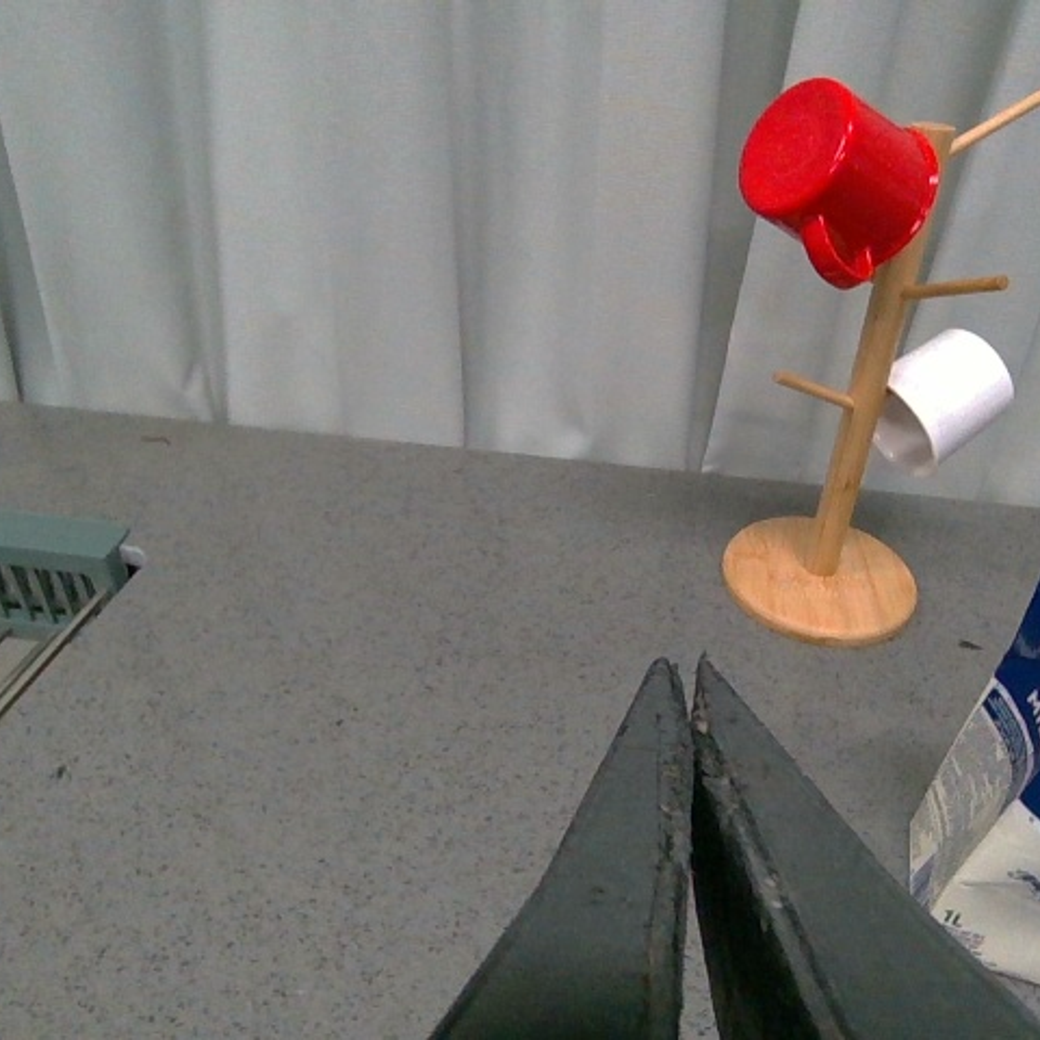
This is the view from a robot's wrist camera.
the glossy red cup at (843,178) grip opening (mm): 91
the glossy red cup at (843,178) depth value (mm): 380
